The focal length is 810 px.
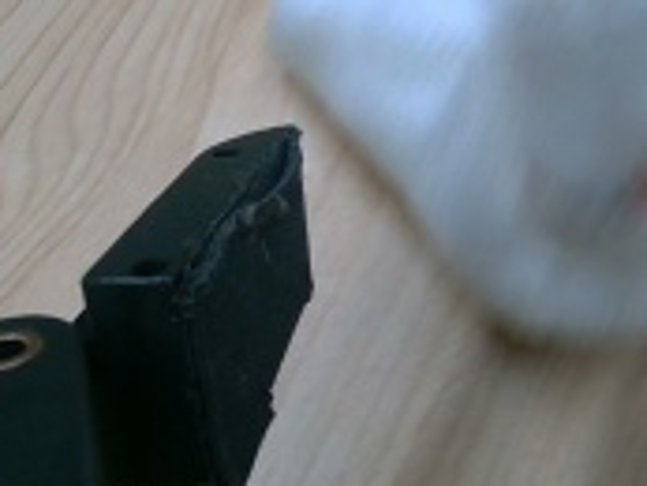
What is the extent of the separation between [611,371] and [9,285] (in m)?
0.106

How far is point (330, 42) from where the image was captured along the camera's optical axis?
0.154 m

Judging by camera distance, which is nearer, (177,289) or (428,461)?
(177,289)

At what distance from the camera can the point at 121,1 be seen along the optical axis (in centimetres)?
18.9

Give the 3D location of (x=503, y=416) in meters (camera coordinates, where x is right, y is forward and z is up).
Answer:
(0.029, 0.128, -0.028)

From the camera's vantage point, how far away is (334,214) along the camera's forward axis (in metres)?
0.153

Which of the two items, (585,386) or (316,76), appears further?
(316,76)

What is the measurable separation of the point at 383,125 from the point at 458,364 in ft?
0.143

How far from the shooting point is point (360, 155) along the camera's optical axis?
0.158 metres

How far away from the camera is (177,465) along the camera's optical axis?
7.9 centimetres

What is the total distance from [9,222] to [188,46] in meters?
0.049

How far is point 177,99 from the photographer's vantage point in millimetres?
173

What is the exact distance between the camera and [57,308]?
0.155 meters

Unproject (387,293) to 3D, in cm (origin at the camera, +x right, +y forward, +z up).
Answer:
(1.1, 14.3, -0.9)

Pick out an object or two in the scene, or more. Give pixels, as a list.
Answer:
- blurred sock (645, 39)

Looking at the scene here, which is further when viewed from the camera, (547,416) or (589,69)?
(547,416)

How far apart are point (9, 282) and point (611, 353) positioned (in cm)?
10.7

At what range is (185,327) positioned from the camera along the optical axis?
74 mm
